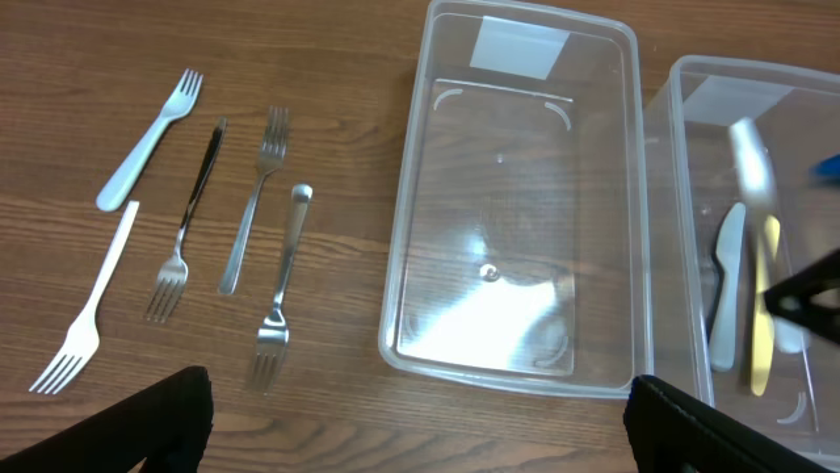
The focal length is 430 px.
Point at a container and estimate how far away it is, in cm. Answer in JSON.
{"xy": [517, 308], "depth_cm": 38.7}
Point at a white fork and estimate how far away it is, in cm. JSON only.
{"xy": [179, 104], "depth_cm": 41.9}
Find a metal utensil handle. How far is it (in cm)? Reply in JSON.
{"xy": [302, 192], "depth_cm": 40.4}
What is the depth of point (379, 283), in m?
0.383
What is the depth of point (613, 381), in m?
0.372
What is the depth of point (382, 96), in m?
0.446
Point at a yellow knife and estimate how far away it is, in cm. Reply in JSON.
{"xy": [765, 339], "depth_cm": 38.6}
